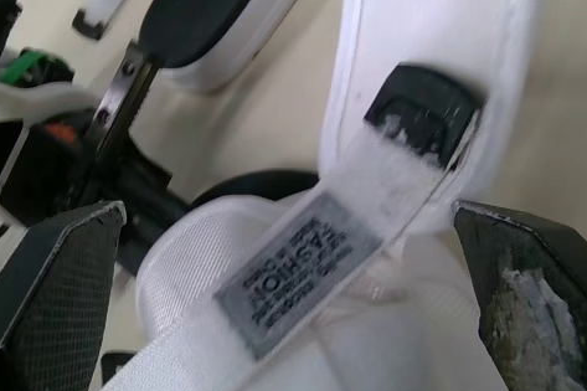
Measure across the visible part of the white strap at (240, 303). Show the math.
Real span ~ 2.1 cm
Endpoints: (217, 280), (282, 345)
Apparent span = sqrt((282 - 217)**2 + (345 - 280)**2) = 92 px
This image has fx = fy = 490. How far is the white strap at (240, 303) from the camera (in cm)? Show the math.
Depth = focal length * real span / apparent span = 490 * 2.1 / 92 = 11.2 cm
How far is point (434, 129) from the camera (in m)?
0.113
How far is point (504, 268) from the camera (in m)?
0.080
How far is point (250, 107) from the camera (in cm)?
23.4
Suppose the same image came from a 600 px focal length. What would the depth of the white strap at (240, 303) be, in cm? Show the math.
Depth = focal length * real span / apparent span = 600 * 2.1 / 92 = 13.7 cm
